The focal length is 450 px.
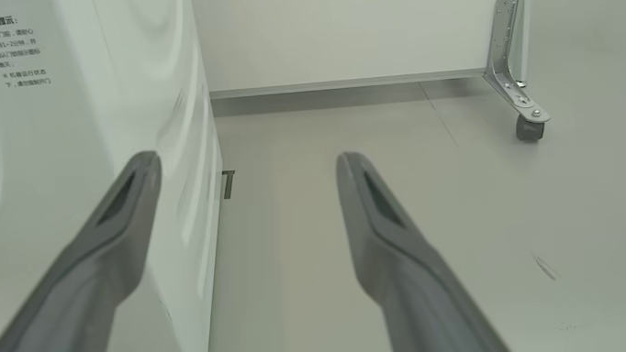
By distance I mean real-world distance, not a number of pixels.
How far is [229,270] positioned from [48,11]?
0.507 metres

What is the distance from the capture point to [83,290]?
67mm

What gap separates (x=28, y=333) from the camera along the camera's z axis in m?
0.059

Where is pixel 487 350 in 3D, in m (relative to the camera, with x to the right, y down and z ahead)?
(0.023, 0.024, 0.067)

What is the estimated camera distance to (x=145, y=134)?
14.39 inches

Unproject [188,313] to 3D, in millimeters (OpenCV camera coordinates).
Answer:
(-133, 148, 469)

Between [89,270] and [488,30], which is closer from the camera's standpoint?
[89,270]

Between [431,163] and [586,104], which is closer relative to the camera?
[431,163]

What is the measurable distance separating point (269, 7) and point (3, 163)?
670mm

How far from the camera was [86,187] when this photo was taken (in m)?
0.299

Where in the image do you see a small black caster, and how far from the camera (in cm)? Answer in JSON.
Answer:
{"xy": [530, 126], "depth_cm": 87.7}

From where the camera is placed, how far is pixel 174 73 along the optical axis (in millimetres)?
509

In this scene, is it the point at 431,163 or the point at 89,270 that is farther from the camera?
the point at 431,163

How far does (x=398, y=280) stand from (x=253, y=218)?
69.4 centimetres

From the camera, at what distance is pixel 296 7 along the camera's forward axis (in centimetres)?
86.0

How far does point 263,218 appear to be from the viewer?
763mm

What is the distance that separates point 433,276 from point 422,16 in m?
0.904

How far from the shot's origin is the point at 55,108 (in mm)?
259
